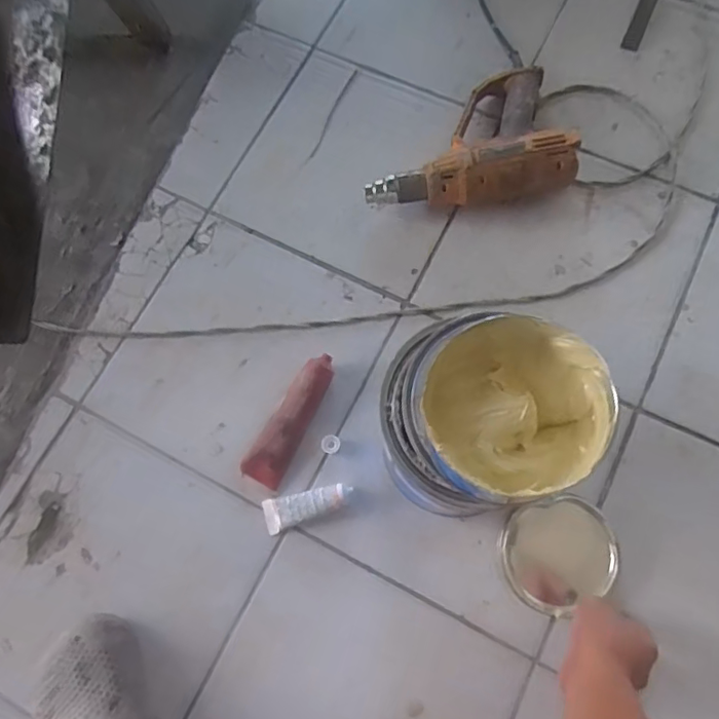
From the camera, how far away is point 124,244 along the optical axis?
796 mm

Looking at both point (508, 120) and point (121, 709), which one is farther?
point (508, 120)

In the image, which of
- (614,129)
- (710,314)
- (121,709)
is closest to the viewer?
(121,709)

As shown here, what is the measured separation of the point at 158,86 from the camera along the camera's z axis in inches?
34.65

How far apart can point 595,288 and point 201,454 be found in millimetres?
531

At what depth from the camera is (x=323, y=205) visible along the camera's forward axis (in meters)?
0.803

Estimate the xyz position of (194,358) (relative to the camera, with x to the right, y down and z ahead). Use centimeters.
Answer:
(-21.0, -0.1, 74.4)

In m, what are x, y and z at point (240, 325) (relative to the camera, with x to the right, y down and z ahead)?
(-0.153, -0.044, 0.751)

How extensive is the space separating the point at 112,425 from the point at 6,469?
137 mm

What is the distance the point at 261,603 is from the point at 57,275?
1.607 ft

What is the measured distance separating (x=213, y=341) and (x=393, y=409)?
340 mm

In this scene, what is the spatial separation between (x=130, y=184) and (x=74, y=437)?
0.357 metres

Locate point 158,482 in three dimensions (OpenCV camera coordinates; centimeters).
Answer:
(-23.8, 14.6, 69.3)

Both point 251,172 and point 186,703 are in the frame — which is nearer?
point 186,703

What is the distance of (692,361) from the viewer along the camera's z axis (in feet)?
2.337

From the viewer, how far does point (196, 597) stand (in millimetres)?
649

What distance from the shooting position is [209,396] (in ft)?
2.383

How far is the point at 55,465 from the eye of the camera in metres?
0.715

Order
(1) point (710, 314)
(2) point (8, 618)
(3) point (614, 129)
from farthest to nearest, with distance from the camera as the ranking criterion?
(3) point (614, 129) → (1) point (710, 314) → (2) point (8, 618)

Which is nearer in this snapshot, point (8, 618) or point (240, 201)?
point (8, 618)

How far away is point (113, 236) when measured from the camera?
80.0cm

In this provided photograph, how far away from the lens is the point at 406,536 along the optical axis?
2.175 feet

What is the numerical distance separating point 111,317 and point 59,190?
20.4cm
